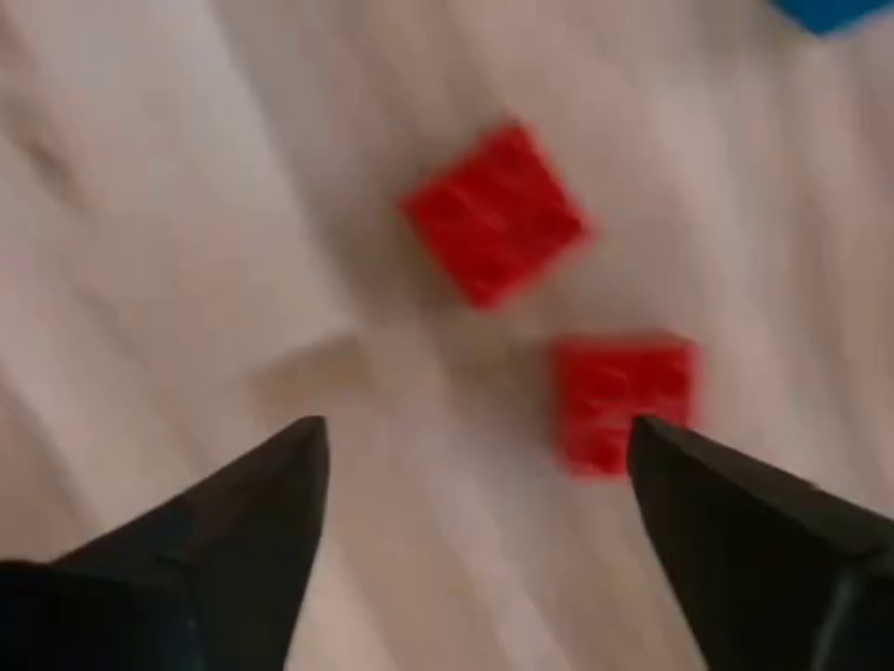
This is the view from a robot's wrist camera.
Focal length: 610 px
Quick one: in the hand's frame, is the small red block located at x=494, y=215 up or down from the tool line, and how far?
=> Up: 34 millimeters.
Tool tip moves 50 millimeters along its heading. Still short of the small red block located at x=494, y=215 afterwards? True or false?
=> False.
